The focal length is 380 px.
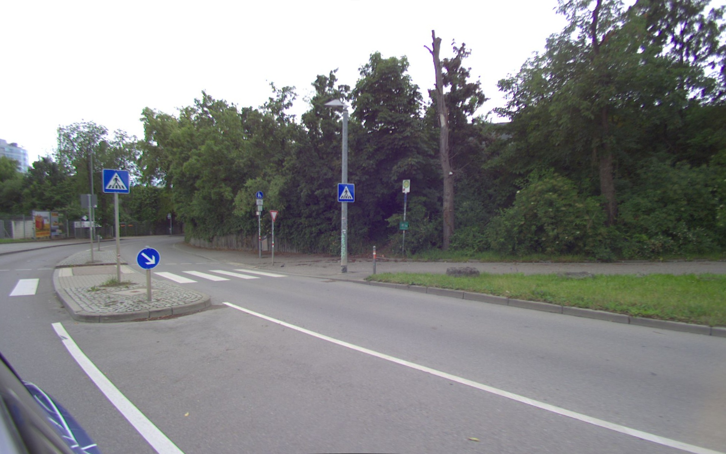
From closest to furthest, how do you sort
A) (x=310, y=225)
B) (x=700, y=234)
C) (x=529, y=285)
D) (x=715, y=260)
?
(x=529, y=285) < (x=715, y=260) < (x=700, y=234) < (x=310, y=225)

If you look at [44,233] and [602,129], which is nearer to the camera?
[602,129]

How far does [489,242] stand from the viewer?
597 inches

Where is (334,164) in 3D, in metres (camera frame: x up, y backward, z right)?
(2.80, -17.85, -1.09)

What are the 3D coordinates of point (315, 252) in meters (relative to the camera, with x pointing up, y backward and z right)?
(-1.47, -21.30, -2.39)

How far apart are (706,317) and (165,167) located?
40.9 metres

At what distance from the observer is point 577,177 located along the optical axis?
1860 centimetres

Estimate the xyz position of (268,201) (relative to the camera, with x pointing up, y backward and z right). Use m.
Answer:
(1.40, -22.48, -5.31)

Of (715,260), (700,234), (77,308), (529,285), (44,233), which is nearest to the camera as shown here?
(77,308)

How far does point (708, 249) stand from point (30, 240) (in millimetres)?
50815

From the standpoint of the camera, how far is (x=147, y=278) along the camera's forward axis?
528 inches

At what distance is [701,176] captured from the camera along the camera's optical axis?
13.6 metres

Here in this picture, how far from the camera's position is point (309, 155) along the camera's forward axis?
20.7m

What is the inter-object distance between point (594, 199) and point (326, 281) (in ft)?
34.1

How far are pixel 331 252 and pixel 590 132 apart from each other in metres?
12.8

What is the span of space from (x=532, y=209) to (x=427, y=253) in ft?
14.6

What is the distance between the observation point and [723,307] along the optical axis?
597 cm

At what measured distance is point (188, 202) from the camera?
100ft

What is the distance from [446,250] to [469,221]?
1.62 m

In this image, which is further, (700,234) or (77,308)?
(700,234)

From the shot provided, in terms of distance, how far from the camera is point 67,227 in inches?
1837

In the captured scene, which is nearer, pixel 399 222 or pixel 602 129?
pixel 602 129

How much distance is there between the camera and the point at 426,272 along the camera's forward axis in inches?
495
